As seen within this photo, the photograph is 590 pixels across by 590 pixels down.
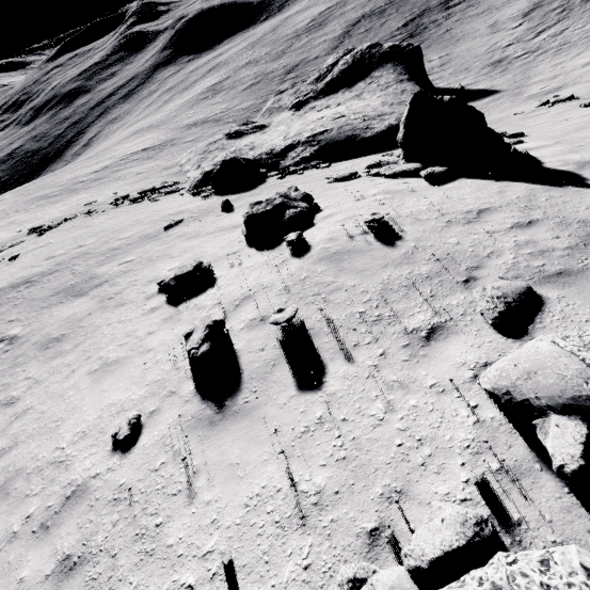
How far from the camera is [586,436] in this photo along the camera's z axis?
2926 millimetres

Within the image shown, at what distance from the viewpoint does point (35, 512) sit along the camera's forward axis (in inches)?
215

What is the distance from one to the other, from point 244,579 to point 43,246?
23869 millimetres

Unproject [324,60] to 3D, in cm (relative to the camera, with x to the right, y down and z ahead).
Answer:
(492, -3827, 5360)

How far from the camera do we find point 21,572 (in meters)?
4.81

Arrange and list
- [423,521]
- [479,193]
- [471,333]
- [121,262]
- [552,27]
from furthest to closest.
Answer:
[552,27]
[121,262]
[479,193]
[471,333]
[423,521]

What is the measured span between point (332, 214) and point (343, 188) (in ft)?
12.0

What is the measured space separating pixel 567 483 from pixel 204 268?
8.37 m

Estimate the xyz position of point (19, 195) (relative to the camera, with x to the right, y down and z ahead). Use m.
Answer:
(-36.86, -13.46, 46.92)

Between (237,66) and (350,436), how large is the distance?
8992 centimetres

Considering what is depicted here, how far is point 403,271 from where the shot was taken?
6.52m

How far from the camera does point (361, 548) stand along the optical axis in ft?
10.3

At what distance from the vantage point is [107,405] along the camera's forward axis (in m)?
6.79

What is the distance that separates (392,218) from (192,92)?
8533 centimetres

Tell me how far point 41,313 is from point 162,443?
35.2 ft

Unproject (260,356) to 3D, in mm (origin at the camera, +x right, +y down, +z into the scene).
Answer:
(-575, 1049, 5963)

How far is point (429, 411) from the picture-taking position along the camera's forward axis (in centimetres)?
401

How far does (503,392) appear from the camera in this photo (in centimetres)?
351

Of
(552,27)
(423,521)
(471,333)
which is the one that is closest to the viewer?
(423,521)

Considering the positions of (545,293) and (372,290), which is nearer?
(545,293)

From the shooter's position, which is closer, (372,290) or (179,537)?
(179,537)

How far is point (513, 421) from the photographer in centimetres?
359

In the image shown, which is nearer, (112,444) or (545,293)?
(545,293)
